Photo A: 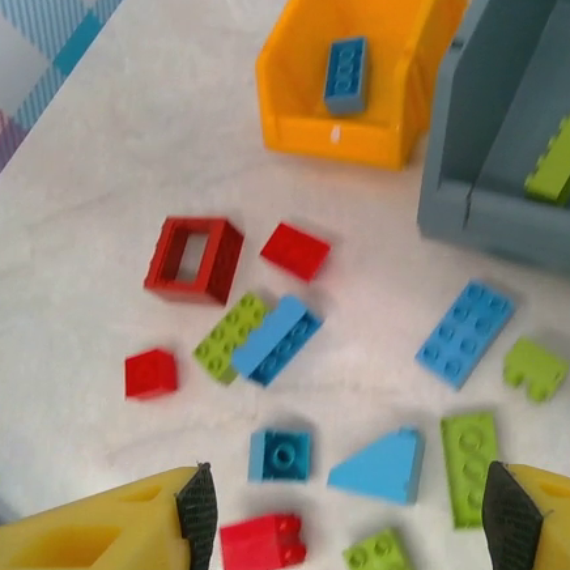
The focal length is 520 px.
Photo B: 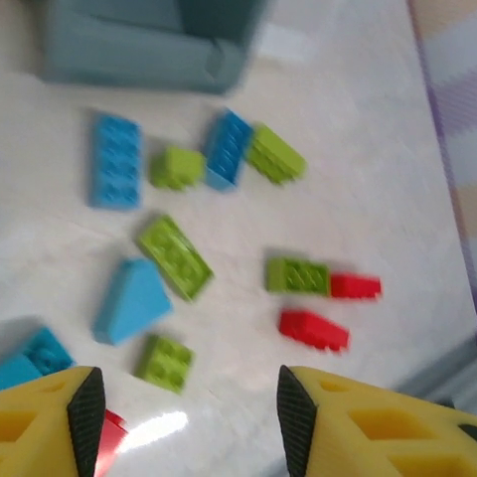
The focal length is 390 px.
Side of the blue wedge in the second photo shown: left.
